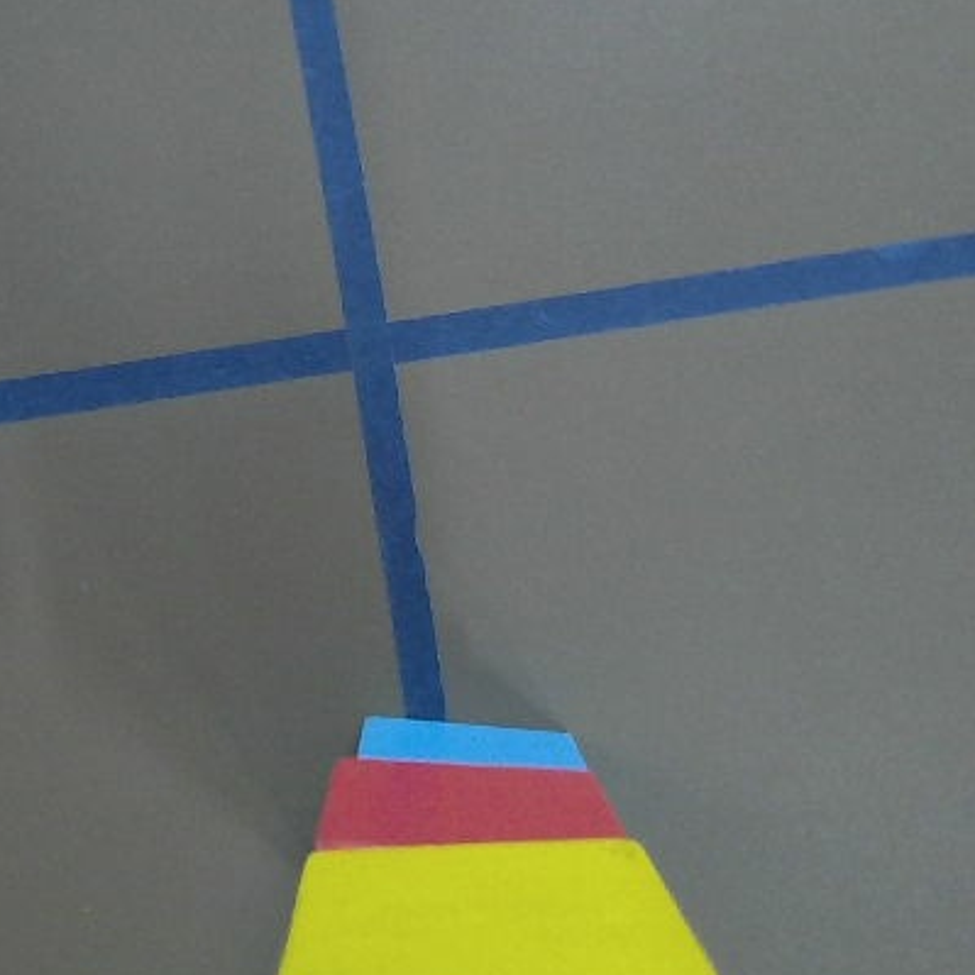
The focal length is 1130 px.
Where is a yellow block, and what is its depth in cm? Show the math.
Pixel: (482, 942)
Edges: (289, 943), (697, 943)
Apparent span = 697 - 289 = 408 px
True span ≈ 5.5 cm
Depth = focal length · true span / apparent span = 1130 · 5.5 / 408 = 15.2 cm
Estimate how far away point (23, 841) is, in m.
0.273
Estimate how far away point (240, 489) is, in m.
0.270
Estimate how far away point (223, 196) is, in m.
0.267
